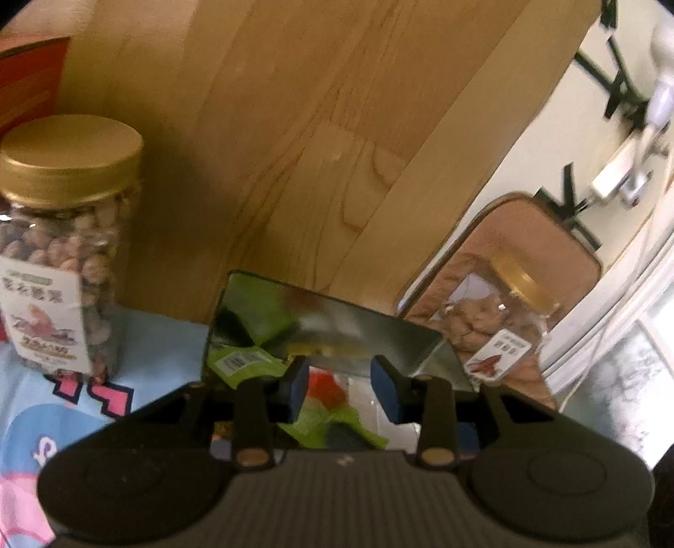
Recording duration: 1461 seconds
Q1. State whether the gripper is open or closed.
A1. Open

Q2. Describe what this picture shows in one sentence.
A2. A black gripper faces an open dark box holding colourful packets, with gold-lidded clear jars on either side and a wooden surface behind.

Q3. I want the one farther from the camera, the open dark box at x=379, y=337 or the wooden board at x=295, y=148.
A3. The open dark box.

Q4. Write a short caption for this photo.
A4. Gripper facing a box of packets

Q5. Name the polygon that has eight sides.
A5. An octagon

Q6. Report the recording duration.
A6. The recording duration is 1461 seconds.

